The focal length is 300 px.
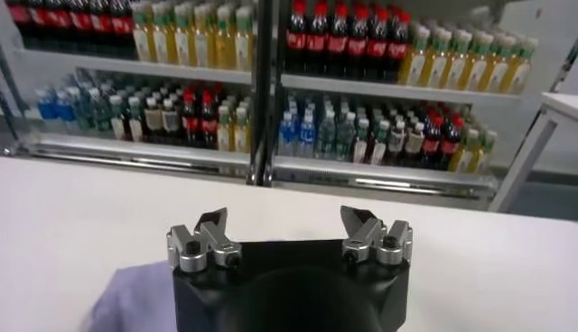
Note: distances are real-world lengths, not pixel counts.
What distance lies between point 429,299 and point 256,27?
2.927 feet

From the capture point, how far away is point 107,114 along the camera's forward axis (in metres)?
1.19

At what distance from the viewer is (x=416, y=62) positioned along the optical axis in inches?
41.22

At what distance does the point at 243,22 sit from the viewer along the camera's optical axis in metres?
1.02

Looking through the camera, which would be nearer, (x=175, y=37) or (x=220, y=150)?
(x=175, y=37)

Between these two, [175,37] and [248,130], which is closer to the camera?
[175,37]

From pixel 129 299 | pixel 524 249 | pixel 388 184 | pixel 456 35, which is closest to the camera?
pixel 129 299

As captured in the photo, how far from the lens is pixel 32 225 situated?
29.0cm

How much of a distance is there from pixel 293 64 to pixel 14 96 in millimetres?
1067

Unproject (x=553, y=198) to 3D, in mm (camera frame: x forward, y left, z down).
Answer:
(1840, -1617, 183)

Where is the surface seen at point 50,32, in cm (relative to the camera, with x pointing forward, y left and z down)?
(106.5, 86.8, -49.2)

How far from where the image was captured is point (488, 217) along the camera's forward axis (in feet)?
1.18

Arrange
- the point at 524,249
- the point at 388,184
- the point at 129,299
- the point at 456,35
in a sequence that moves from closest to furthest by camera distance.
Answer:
1. the point at 129,299
2. the point at 524,249
3. the point at 456,35
4. the point at 388,184

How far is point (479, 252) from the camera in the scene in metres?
0.31

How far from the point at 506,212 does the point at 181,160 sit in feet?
4.13

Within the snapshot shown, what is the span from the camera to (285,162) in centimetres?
118.8

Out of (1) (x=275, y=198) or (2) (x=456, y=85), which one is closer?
(1) (x=275, y=198)

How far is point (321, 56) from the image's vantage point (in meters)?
1.07

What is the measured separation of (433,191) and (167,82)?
1.24 meters

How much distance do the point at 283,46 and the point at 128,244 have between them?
92.2cm

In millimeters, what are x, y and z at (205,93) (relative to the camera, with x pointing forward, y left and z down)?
(1181, 344, -300)

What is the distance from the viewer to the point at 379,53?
104.6 centimetres

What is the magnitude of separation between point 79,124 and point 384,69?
1218mm
